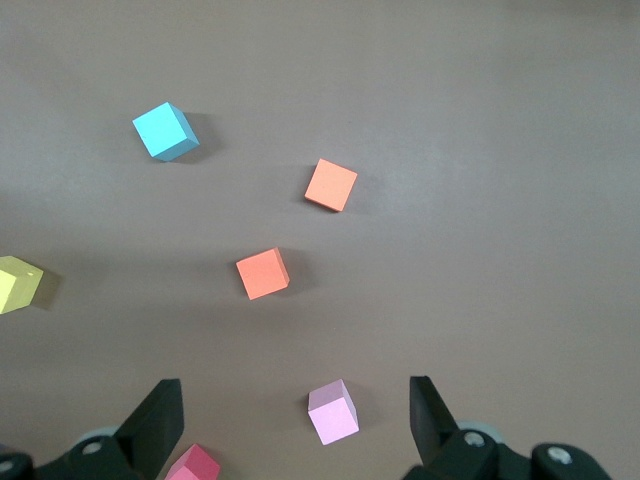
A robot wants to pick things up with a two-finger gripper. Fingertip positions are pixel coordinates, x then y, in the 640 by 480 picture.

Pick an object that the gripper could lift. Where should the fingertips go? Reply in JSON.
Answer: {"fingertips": [[313, 429], [351, 389]]}

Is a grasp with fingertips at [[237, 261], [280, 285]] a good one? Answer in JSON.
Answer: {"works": false, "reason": "finger_hits_object"}

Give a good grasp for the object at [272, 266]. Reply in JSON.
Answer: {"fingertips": [[240, 280], [289, 262]]}

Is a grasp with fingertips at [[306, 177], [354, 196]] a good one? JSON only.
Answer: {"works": true}

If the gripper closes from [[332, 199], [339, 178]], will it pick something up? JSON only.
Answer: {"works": false, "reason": "too_narrow"}

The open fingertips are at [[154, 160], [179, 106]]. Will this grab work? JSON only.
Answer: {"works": true}

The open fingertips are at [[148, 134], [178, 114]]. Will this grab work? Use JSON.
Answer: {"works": false, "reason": "too_narrow"}

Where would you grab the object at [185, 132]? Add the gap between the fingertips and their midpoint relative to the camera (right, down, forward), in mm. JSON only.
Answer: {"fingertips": [[143, 146], [195, 123]], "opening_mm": 87, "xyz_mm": [-231, -161, 582]}

